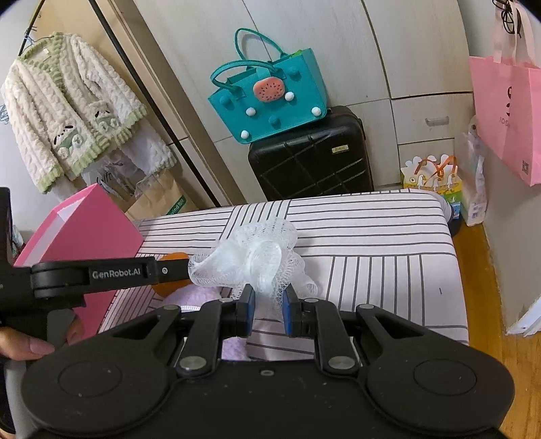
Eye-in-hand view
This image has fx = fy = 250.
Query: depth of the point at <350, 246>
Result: 20.2 centimetres.
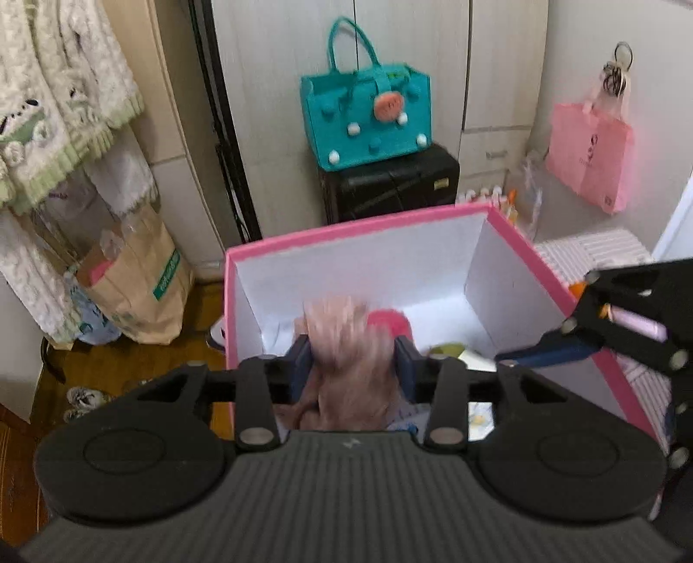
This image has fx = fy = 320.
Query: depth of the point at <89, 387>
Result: 86.5 centimetres.
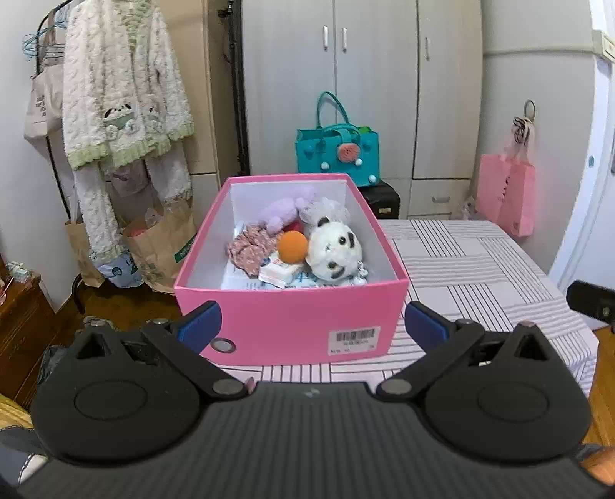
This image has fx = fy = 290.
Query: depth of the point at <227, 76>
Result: 118.0 centimetres.
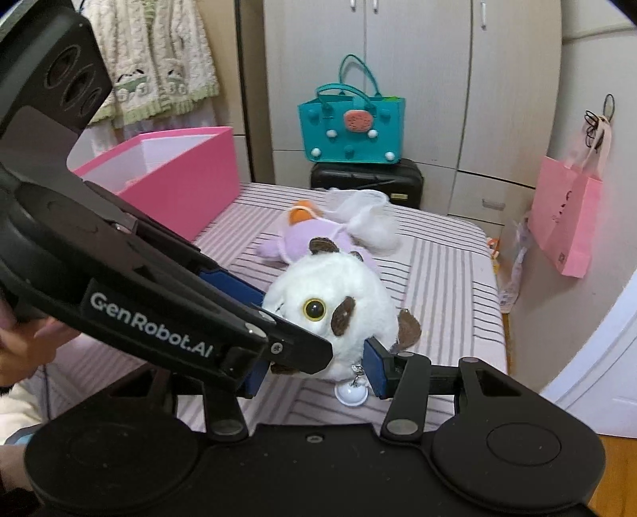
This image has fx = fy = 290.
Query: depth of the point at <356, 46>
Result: 75.5 centimetres.
